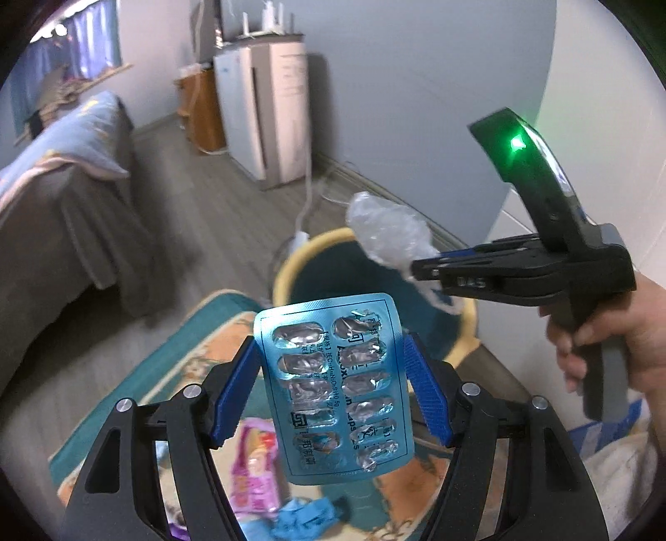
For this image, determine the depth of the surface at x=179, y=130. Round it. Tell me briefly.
Somewhere near 171 cm.
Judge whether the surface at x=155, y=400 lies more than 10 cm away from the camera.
yes
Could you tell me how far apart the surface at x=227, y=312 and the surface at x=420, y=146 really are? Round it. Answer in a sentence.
They're about 63 cm apart.
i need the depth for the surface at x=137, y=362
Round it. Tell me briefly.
48 cm, roughly.
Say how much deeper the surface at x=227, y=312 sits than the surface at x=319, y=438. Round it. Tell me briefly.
Roughly 22 cm farther from the camera.
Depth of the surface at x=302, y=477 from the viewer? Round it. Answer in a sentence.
The surface at x=302, y=477 sits about 10 cm away.
